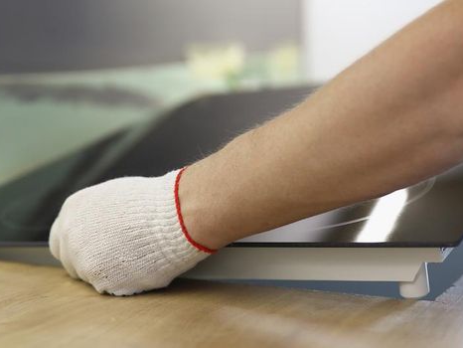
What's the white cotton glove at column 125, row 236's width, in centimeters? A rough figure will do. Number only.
9
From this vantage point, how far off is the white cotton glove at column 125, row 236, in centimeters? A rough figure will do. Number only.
107
